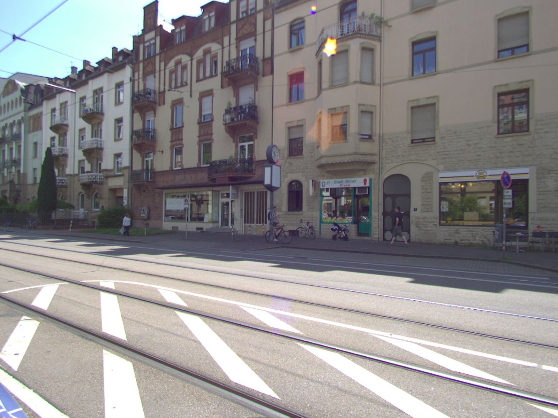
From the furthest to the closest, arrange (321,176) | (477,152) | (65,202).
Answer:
(65,202)
(321,176)
(477,152)

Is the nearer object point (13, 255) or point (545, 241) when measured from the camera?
point (13, 255)

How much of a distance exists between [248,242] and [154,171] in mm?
15489

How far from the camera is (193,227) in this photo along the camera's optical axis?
2760 centimetres

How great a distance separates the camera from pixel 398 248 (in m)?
16.3

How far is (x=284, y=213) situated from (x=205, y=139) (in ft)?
30.7

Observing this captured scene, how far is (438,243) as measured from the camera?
697 inches

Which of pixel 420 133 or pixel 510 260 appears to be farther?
pixel 420 133

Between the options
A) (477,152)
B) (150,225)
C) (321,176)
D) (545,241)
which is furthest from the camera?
(150,225)

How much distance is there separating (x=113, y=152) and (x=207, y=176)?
1395cm

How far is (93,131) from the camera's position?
120ft

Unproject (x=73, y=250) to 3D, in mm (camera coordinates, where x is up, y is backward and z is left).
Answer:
(-1690, -14015, 8498)

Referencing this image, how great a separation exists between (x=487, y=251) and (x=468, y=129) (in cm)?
579

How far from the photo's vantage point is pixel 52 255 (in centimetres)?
1213

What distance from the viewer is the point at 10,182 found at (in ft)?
156

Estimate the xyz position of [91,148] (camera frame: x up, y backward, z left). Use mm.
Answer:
(6334, -36307, 20040)

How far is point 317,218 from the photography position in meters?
21.3

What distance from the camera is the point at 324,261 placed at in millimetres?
13921

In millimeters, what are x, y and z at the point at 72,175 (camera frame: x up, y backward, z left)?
(3817, -39171, 23949)

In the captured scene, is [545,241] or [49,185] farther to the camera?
[49,185]

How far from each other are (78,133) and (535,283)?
4299cm

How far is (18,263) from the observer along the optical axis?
10.1 metres

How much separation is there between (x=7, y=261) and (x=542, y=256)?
1885 cm
